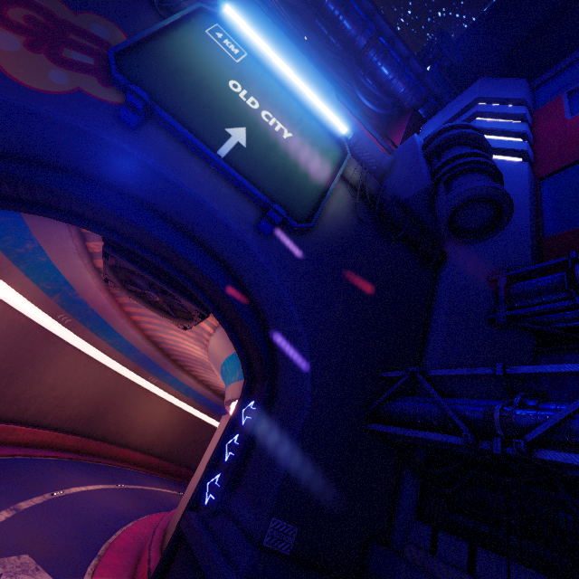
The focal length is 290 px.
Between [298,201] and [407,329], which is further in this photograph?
[407,329]

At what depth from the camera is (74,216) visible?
447 inches

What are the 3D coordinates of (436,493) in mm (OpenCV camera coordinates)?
(4308, 5979, 8484)

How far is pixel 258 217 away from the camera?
10.1 m

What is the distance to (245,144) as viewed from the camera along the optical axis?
9.87m

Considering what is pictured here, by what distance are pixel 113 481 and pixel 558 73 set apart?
50373 millimetres

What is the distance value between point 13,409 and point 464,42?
77335mm

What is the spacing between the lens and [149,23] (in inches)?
392

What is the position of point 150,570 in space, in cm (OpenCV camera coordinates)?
(-543, 1099, 1133)

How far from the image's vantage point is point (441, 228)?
12234 millimetres

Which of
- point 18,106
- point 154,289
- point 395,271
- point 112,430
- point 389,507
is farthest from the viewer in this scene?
point 112,430

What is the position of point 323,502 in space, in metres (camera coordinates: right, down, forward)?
(1.00, 6.30, 8.56)

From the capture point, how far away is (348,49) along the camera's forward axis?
30.3 metres

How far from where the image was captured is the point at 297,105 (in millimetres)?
11836

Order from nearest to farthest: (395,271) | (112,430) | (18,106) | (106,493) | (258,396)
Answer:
(18,106) < (258,396) < (395,271) < (106,493) < (112,430)

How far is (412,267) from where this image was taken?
14055 mm

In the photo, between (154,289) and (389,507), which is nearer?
(389,507)

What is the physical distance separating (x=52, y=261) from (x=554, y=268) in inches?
1005

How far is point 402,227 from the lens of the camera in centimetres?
1419

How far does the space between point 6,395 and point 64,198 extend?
60.8 feet

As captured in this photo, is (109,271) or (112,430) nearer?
(109,271)

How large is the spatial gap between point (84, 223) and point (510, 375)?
15.2 m

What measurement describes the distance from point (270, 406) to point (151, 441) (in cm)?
3455
